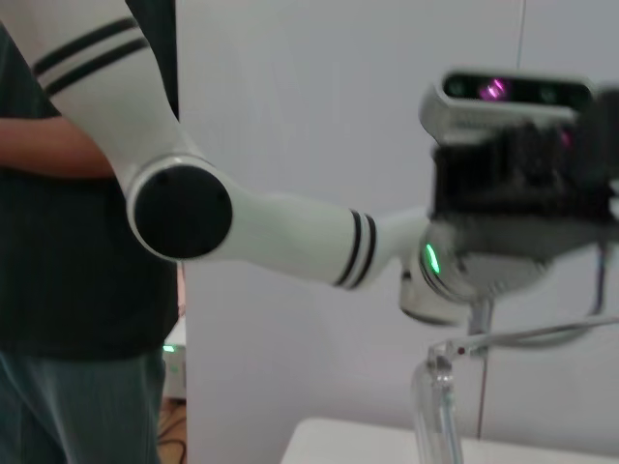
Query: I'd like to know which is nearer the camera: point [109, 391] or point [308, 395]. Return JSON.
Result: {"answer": "point [308, 395]"}
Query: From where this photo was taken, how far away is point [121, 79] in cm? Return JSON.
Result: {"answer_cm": 32.9}
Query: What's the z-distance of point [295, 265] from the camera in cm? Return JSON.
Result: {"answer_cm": 39.7}
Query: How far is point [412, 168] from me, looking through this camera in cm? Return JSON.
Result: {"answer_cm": 67.1}
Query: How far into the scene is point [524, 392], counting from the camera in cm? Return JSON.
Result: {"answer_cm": 72.5}
